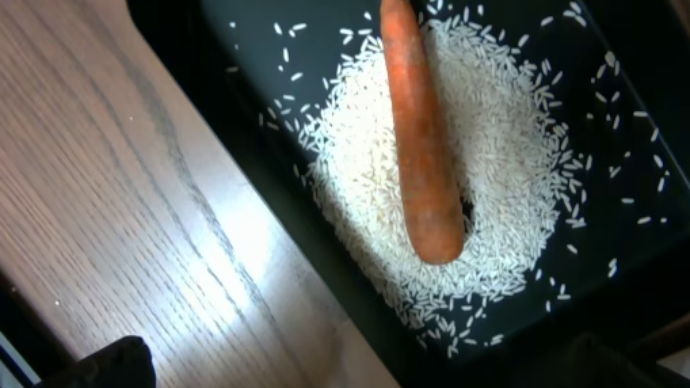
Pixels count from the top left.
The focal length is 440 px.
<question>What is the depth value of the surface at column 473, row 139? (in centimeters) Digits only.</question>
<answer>22.4</answer>
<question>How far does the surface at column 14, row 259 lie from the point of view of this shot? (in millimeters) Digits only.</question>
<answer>273</answer>
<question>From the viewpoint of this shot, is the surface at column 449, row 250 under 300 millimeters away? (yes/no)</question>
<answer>yes</answer>
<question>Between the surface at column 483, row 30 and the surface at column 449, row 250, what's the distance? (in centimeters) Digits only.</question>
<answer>10.8</answer>
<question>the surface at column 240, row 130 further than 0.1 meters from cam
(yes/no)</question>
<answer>yes</answer>
